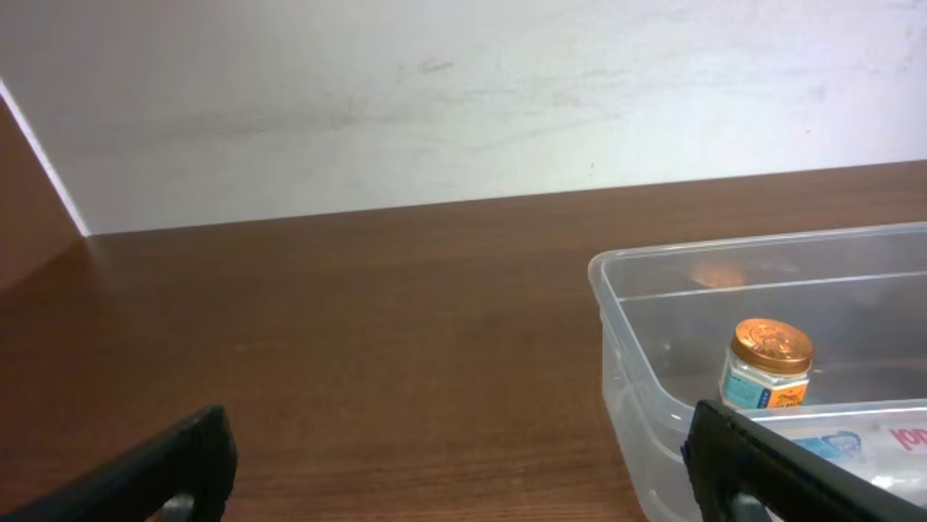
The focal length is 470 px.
Operator: you're the gripper. is the container at (835, 282) less than 0.2m from your fingertips? Reply YES or NO.
Robot: NO
Operator: you're the gripper. is the jar less than 0.6m from your fingertips? Reply YES or NO.
Robot: YES
